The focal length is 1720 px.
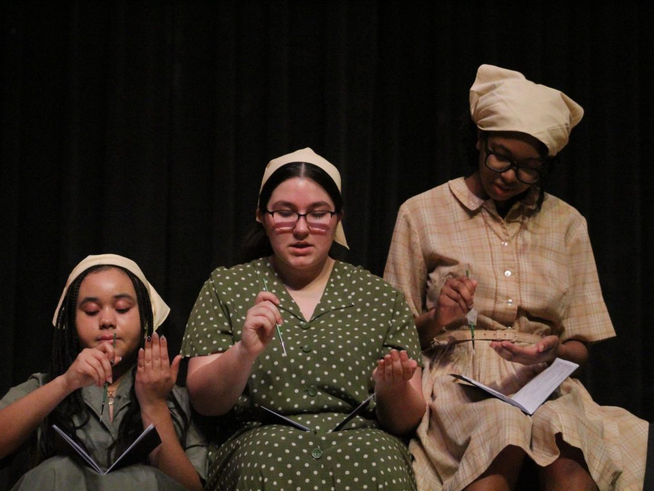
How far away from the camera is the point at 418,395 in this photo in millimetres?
4952

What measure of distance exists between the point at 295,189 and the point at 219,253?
1262 mm

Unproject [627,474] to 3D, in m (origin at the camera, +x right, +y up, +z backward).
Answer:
(0.80, -0.61, -4.60)

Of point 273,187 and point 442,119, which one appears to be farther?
point 442,119

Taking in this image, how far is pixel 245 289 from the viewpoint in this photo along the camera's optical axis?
518 centimetres

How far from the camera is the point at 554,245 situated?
5546mm

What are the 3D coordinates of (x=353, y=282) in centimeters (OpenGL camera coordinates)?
(8, -11, -534)

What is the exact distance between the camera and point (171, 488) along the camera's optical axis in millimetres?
4536

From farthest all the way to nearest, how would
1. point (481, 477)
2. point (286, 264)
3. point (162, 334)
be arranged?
point (162, 334) → point (286, 264) → point (481, 477)

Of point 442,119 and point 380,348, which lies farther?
point 442,119

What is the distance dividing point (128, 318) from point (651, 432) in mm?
1562

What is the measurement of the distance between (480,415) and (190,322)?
0.96m

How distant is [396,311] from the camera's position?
207 inches

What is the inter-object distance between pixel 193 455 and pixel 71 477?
0.71m

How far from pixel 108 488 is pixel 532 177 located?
1773 millimetres

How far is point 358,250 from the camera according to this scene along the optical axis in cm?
643

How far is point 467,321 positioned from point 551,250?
38 centimetres

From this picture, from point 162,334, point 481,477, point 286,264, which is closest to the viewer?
point 481,477

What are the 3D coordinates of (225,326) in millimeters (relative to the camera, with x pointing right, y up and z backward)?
(-295, -237, -5005)

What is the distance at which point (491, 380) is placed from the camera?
514 cm

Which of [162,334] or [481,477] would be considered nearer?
[481,477]

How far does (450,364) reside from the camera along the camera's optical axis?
533 centimetres

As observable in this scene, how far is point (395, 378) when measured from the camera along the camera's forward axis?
4631 mm
